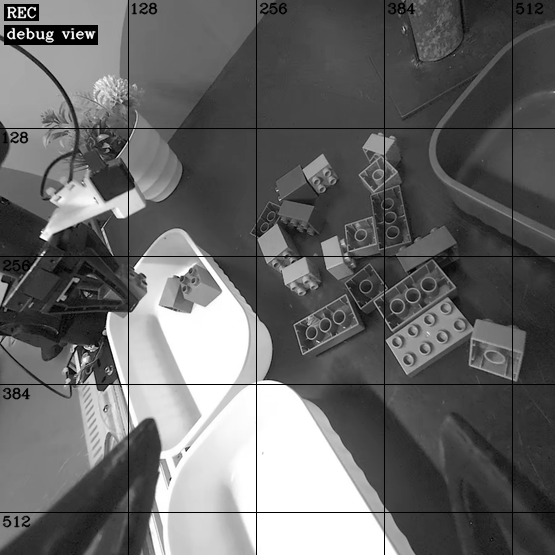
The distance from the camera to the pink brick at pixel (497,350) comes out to 22.4 centimeters.
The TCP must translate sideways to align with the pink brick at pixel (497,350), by 14.9 centimeters right.
